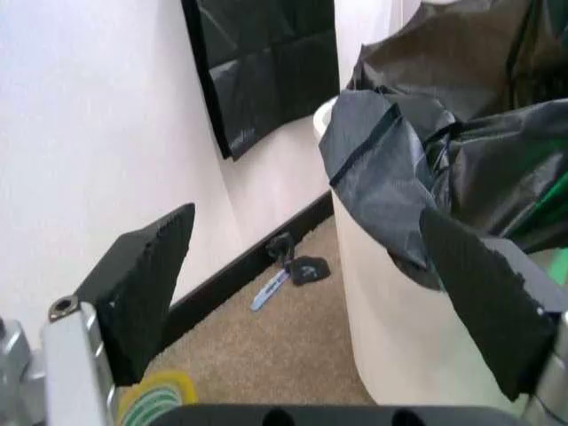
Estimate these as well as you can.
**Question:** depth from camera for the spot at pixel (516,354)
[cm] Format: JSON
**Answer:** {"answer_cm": 7.6}

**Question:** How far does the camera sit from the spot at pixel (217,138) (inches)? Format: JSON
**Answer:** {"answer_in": 19.1}

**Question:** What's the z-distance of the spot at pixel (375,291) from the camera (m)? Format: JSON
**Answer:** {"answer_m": 0.279}

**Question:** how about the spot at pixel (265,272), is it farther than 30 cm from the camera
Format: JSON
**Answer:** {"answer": true}

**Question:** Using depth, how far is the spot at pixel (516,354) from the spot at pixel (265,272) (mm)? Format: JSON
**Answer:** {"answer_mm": 555}

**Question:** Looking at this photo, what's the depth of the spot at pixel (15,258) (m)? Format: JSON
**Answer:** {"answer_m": 0.354}

